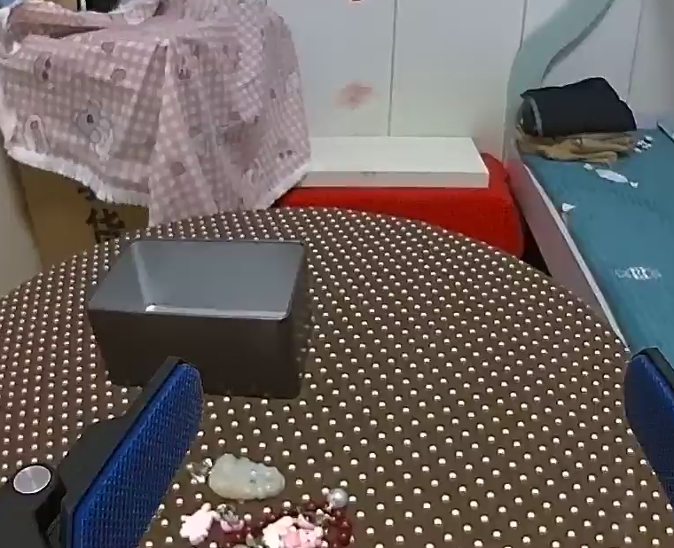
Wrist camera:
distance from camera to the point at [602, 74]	1571 millimetres
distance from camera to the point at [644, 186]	1300 millimetres
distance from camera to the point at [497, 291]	471 millimetres
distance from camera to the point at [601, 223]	1155 millimetres
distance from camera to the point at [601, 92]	1432 millimetres
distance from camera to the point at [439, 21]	1558 millimetres
